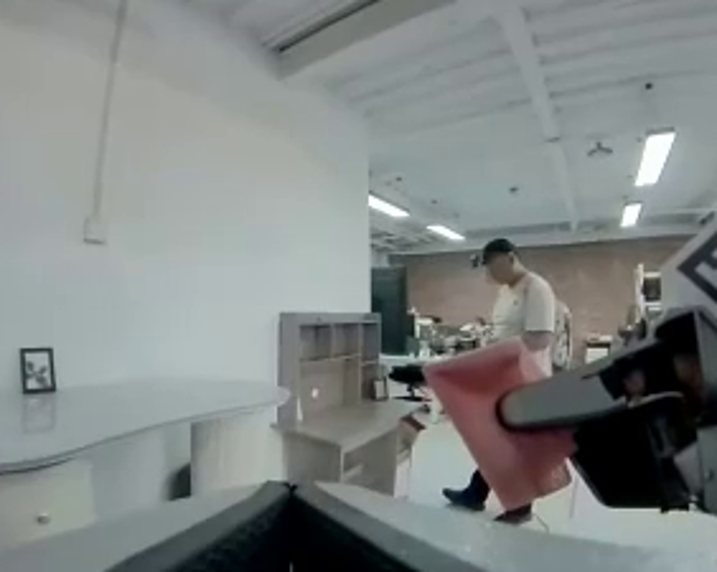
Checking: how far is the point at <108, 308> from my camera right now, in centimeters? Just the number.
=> 122
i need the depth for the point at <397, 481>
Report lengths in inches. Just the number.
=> 89
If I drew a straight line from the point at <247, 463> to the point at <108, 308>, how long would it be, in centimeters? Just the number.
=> 77
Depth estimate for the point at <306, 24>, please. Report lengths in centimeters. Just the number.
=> 192
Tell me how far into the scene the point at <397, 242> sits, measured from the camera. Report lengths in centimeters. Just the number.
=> 541
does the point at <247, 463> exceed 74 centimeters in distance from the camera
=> Yes
